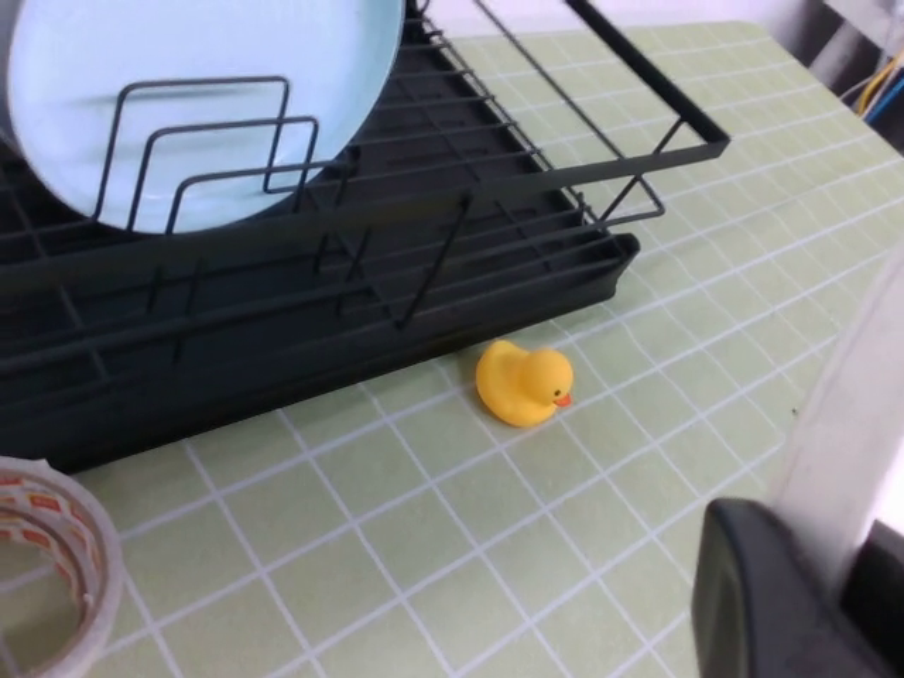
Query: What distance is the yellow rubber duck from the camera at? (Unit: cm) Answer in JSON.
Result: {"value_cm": 45.6}
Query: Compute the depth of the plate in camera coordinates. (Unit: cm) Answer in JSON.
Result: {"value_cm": 36.6}
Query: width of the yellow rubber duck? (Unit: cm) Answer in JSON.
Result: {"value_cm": 5.2}
